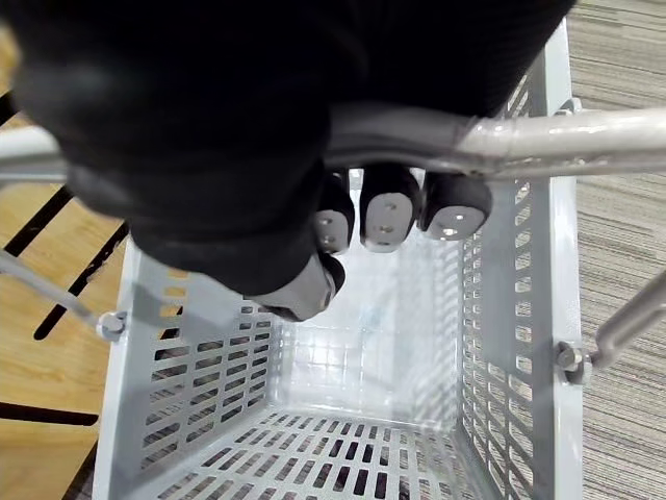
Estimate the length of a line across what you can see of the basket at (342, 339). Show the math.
Actual size ≈ 27.6 cm
Edge pixels: (120, 339), (579, 339)
Size in pixels = 579 - 120 = 459 px
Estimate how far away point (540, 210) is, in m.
0.174
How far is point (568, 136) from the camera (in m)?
0.063
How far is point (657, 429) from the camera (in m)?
0.479
